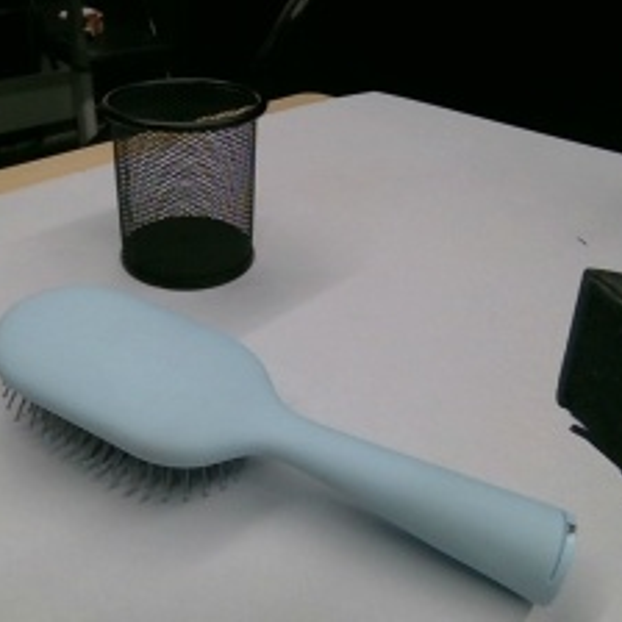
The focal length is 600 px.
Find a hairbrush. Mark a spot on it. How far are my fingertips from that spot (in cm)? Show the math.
Where the fingertips would meet: at (281, 329), depth ≈ 11.4 cm
Hairbrush: at (198, 401), depth ≈ 22.2 cm
Forward = object depth - fingertip depth = 22.2 - 11.4 = 10.8 cm
Right of the fingertips ≈ -2.1 cm
Down from the fingertips ≈ 3.4 cm
Distance = sqrt(forward^2 + right^2 + down^2) = sqrt(10.8^2 + (-2.1)^2 + 3.4^2) = 11.5 cm
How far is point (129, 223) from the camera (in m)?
0.341
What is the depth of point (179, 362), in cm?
23.6
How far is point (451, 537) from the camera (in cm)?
19.2
